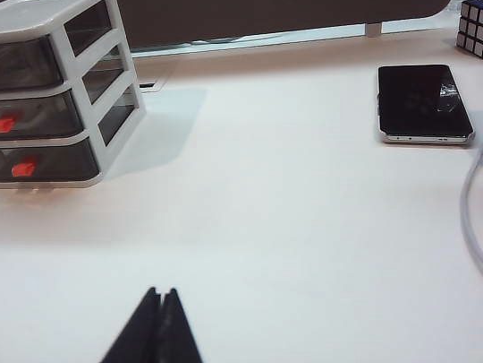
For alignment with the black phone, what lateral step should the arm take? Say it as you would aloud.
right twenty-two centimetres
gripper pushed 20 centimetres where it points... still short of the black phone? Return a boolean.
true
